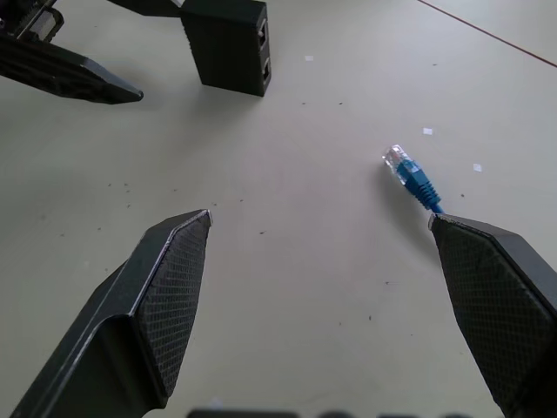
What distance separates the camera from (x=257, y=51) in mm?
206

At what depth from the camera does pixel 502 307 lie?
6.8cm

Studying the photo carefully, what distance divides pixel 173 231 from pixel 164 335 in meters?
0.023

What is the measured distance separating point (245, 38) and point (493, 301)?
7.35 inches

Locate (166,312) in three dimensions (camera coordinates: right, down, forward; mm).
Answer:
(-21, 21, 68)

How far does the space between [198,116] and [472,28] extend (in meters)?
0.221

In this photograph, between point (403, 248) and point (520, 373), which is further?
point (403, 248)

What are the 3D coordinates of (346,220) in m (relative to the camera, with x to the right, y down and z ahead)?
(0.041, 0.007, 0.195)

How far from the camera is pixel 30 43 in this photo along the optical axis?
7.15 inches

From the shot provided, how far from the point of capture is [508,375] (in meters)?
0.066

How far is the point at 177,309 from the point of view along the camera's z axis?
7.4cm

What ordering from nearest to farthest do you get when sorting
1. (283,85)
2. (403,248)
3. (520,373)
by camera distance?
(520,373), (403,248), (283,85)

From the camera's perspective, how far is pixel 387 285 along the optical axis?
0.576 feet

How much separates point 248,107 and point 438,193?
0.133 metres

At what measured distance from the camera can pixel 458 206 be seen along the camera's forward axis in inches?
7.75

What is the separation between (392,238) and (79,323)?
0.165 metres

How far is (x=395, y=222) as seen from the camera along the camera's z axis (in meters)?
0.194

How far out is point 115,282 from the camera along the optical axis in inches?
2.51

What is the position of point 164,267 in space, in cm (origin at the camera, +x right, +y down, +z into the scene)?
(-2.2, 1.2, 6.9)

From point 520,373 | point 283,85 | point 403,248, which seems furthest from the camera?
point 283,85

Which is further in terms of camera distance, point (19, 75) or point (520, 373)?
point (19, 75)

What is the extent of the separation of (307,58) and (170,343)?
233 millimetres

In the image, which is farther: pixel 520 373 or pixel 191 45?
pixel 191 45
